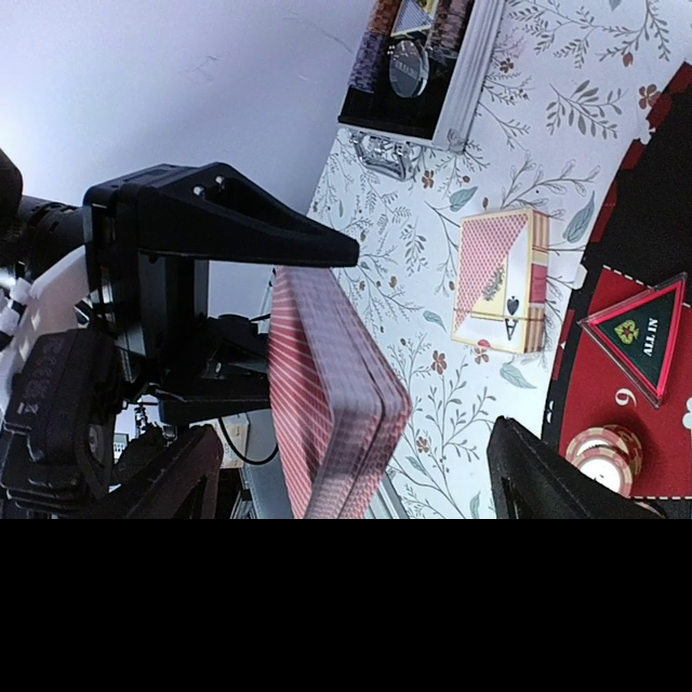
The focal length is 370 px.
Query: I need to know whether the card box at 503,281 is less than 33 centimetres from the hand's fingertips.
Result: yes
